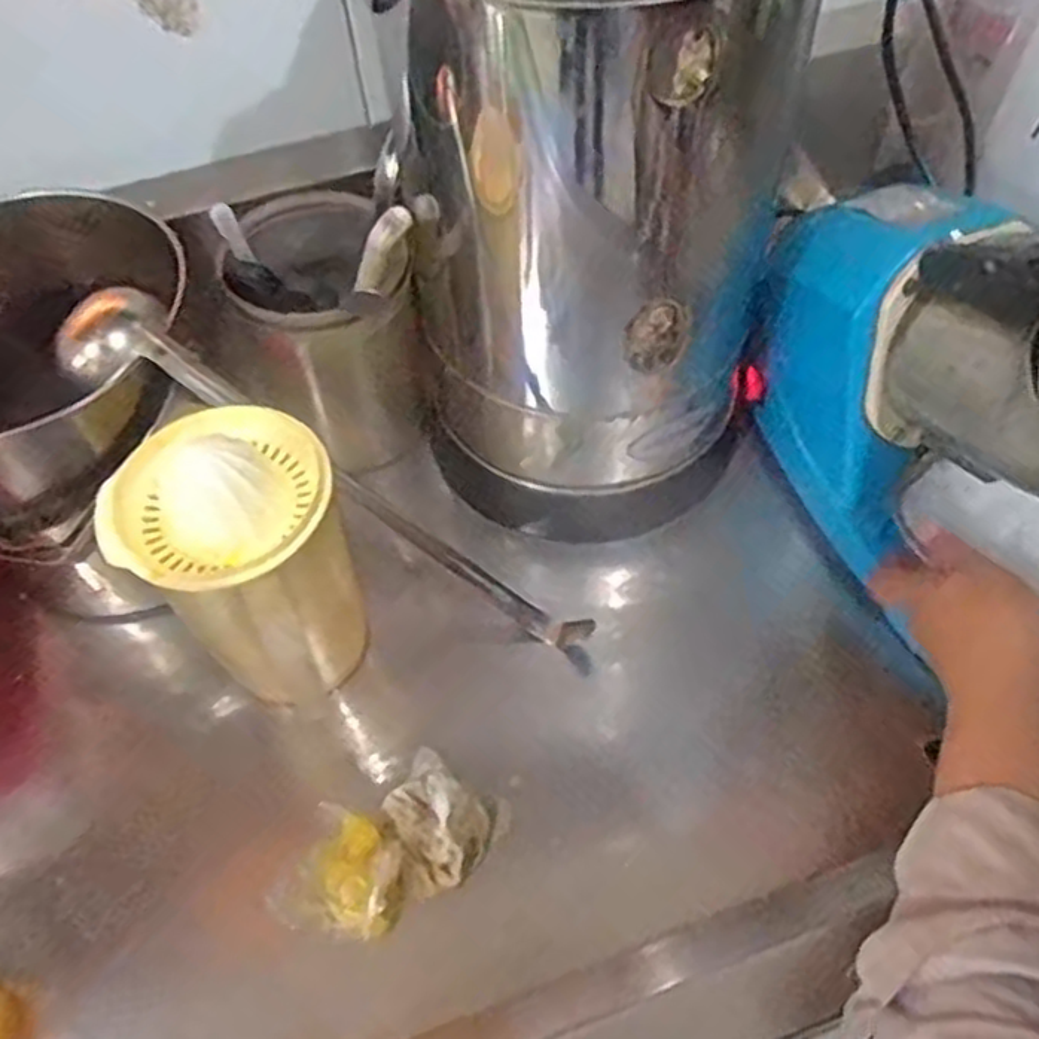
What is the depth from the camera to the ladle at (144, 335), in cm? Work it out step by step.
Edge pixels: (66, 318), (594, 624)
Actual size across the line of sight ≈ 37.4 cm
Size in the image = √((594 − 66)² + (624 − 318)²) = 610 px
Focal length ≈ 910 px
Depth = focal length × actual size ÷ size in the image = 910 × 37.4 ÷ 610 = 55.8 cm
